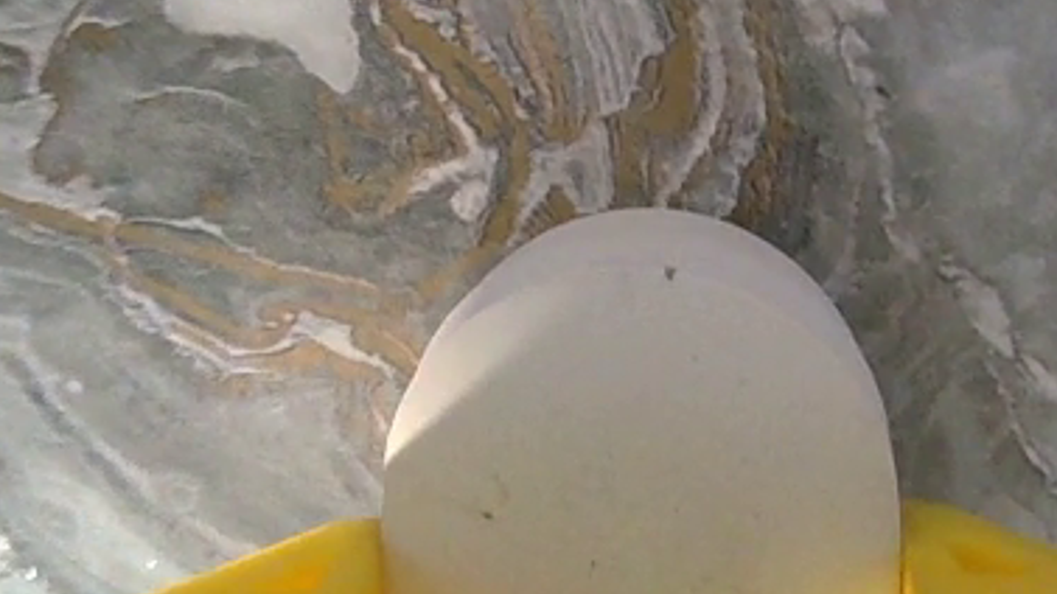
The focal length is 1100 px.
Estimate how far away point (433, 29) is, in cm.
10.8
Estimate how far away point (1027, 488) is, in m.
0.107
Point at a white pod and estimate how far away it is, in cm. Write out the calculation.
Location: (640, 500)
Opposite edges: (382, 519), (898, 519)
Size in the image = 898 - 382 = 516 px
True size ≈ 3.8 cm
Distance = focal length * true size / size in the image = 1100 * 3.8 / 516 = 8.1 cm
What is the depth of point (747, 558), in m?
0.079
